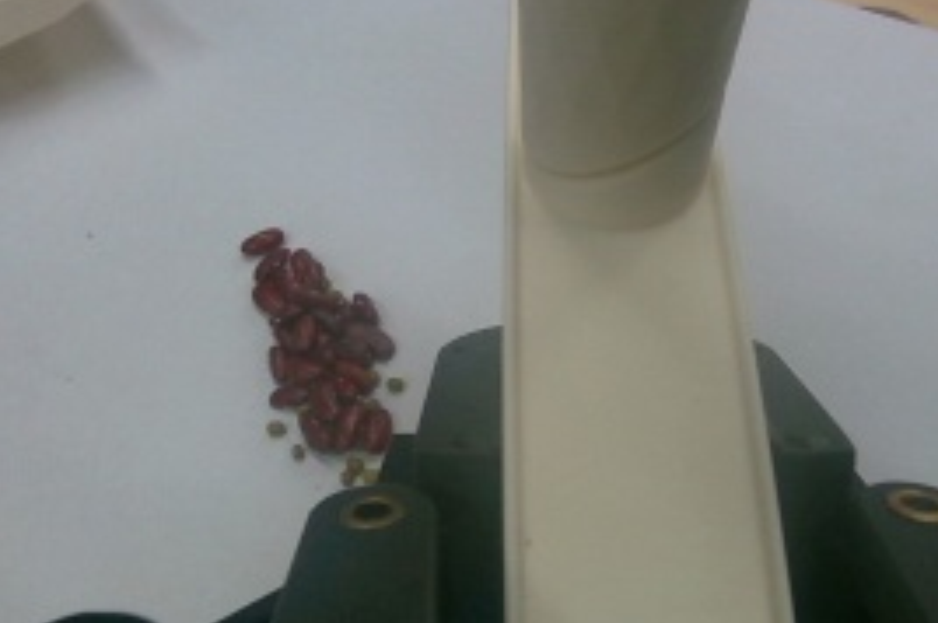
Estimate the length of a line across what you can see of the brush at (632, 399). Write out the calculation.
Real span ≈ 2.6 cm
Edges: (500, 406), (756, 394)
Span in pixels = √((756 − 500)² + (406 − 394)²) = 256 px
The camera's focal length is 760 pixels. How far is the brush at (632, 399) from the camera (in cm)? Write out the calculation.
Distance from the camera = focal length × real span ÷ span in pixels = 760 × 2.6 ÷ 256 = 7.7 cm
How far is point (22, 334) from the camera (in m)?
0.27
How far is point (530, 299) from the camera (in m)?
0.08
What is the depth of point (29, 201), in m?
0.31
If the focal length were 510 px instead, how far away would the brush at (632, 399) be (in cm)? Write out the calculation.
Distance from the camera = focal length × real span ÷ span in pixels = 510 × 2.6 ÷ 256 = 5.2 cm
